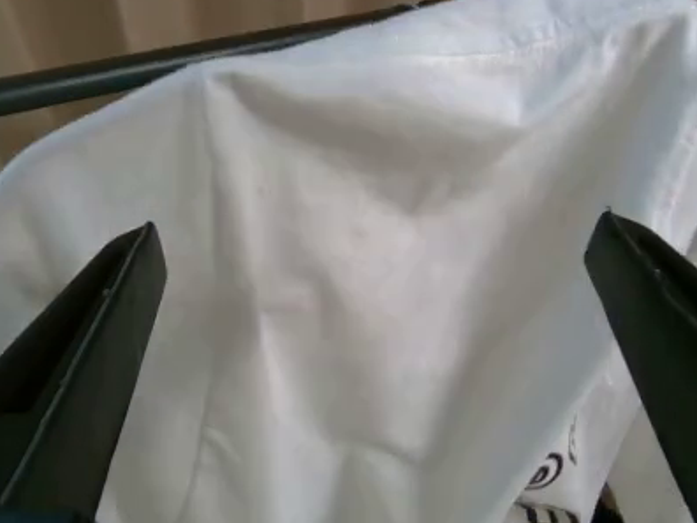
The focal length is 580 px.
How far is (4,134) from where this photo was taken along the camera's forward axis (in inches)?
21.58

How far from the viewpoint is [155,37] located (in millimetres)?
593

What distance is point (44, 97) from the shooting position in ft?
1.23

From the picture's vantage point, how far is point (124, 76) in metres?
0.39

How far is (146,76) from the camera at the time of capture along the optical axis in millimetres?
392
